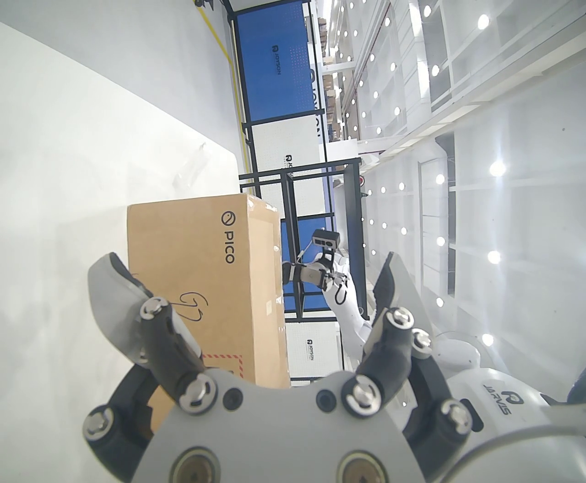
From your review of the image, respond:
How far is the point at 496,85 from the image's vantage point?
8.895 ft

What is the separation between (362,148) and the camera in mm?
4835

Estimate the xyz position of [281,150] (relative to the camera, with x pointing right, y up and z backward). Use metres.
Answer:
(0.017, 1.310, -3.009)

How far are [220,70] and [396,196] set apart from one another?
5.00m

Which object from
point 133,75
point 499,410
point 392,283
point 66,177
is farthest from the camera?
point 133,75

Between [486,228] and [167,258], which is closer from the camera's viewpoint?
[167,258]

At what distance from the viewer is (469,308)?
13.755 ft

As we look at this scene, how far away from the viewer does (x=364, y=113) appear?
5.25 m

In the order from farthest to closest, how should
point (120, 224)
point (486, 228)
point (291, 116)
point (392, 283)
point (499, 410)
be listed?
1. point (486, 228)
2. point (291, 116)
3. point (499, 410)
4. point (120, 224)
5. point (392, 283)

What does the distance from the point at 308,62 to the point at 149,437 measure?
12.050 feet

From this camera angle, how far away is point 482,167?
3.52 metres

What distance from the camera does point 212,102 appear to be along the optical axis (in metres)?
2.11

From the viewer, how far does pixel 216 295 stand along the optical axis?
10.15 inches

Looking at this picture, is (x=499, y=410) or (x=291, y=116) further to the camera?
(x=291, y=116)

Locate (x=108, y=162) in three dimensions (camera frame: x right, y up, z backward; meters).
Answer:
(-0.208, 0.100, -0.256)

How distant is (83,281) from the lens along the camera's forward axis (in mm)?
213

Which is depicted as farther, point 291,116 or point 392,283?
point 291,116

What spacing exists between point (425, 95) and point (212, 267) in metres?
5.31

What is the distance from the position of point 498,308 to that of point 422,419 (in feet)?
17.42

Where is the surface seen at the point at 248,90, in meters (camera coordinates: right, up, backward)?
(-0.439, 2.146, -2.968)

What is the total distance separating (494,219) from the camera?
11.420 feet

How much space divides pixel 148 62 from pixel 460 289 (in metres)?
5.83

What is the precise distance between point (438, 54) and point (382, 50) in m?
1.35
